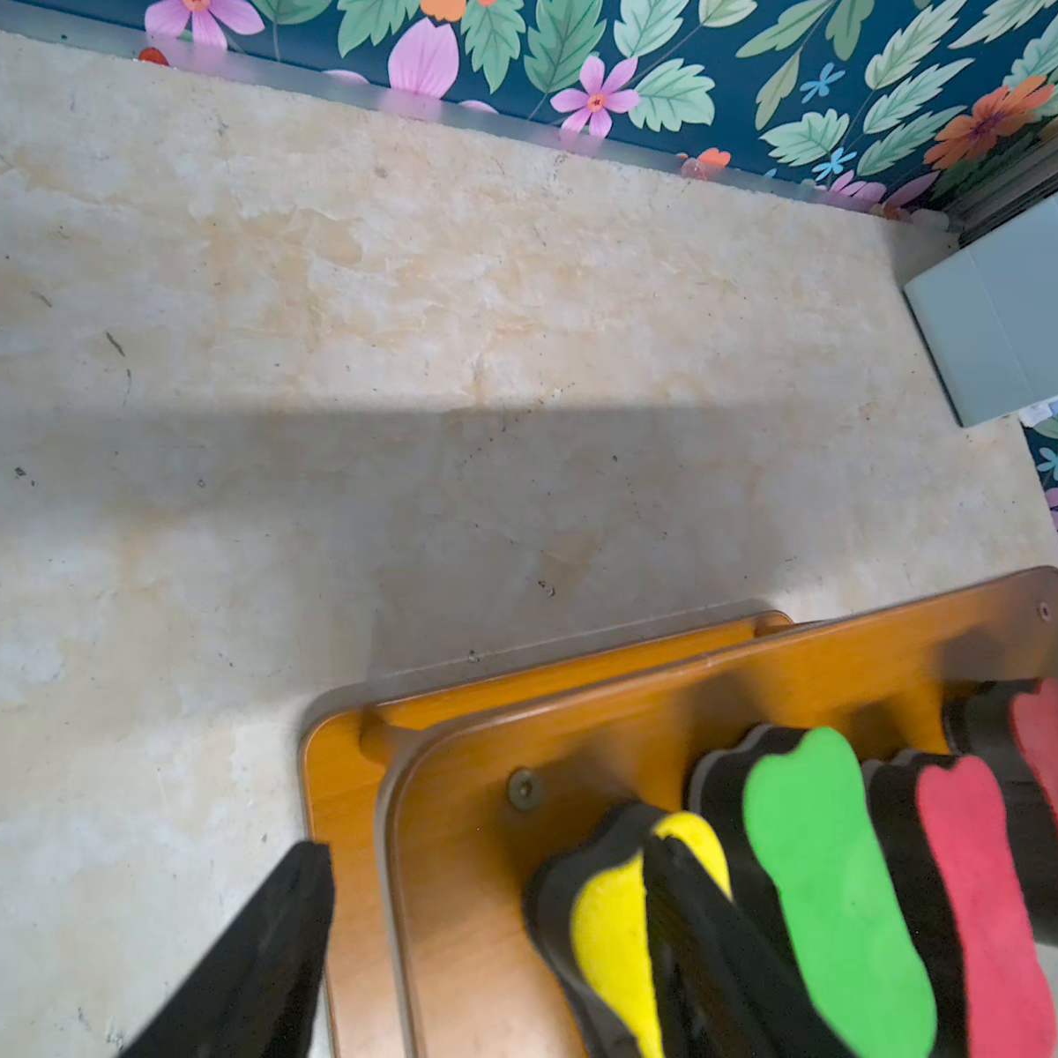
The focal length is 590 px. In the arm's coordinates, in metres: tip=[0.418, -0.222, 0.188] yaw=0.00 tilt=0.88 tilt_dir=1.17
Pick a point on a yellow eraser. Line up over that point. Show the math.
Yellow eraser: at (602, 927)
Going straight down, the gripper lands at: (442, 842)
Error right in the image ~ 0.025 m
Error up in the image ~ -0.013 m
Image right, in the arm's axes = (cos(yaw), sin(yaw)) = (cos(0.00), sin(0.00)) = (1.000, 0.000)
Image up, in the arm's axes = (-sin(yaw), cos(yaw)) = (0.000, 1.000)
Move = error right * image right + error up * image up = 0.025 * (1.000, 0.000) + (-0.013) * (0.000, 1.000) = (0.025, -0.013) m
Goal = tip + move = (0.418, -0.222) + (0.025, -0.013) = (0.443, -0.235) m
Length of the move = sqrt(0.025**2 + (-0.013)**2) = 0.028 m
Already lined up (within 0.02 m)? 0.028 >= 0.02, so no
